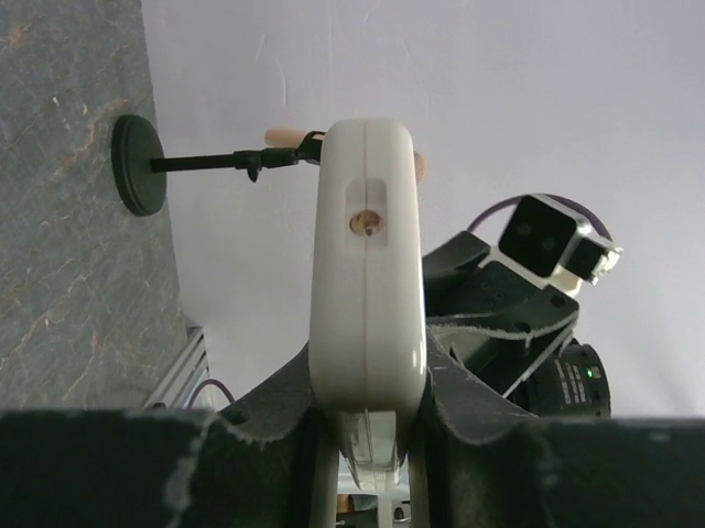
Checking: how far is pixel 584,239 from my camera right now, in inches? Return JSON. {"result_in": 10.7}
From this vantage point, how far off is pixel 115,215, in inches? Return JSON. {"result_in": 20.3}
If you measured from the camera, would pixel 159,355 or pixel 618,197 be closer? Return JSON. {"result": "pixel 159,355"}
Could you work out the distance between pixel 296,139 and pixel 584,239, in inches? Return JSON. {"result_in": 15.7}
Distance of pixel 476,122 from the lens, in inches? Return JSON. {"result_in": 28.4}
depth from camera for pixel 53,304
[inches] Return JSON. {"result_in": 15.7}
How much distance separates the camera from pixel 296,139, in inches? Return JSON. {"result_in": 23.1}
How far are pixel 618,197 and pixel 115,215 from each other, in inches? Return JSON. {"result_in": 29.0}
